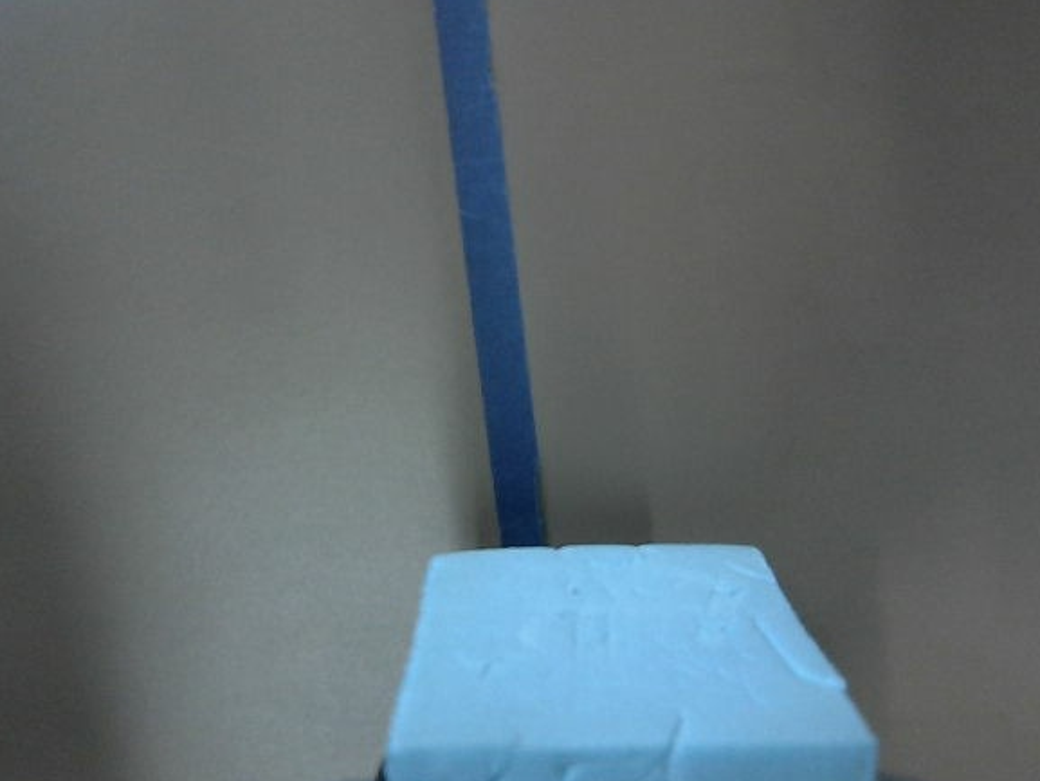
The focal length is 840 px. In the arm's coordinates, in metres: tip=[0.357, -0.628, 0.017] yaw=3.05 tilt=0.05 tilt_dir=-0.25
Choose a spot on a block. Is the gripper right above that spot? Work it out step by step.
Block: pixel (608, 700)
Going straight down, the gripper lands at: (596, 684)
Offset right in the image ≈ 0.001 m
Offset up in the image ≈ 0.027 m
Image right, in the arm's axes = (cos(yaw), sin(yaw)) = (cos(3.05), sin(3.05)) = (-0.996, 0.091)
Image up, in the arm's axes = (-sin(yaw), cos(yaw)) = (-0.091, -0.996)
Move = offset right × image right + offset up × image up = 0.001 × (-0.996, 0.091) + 0.027 × (-0.091, -0.996) = (-0.003, -0.027) m
Goal = tip + move = (0.357, -0.628) + (-0.003, -0.027) = (0.354, -0.655) m
Length of the move = √((-0.003)² + (-0.027)²) = 0.027 m
Lined up (within 0.02 m)? 0.027 ≥ 0.02, so no
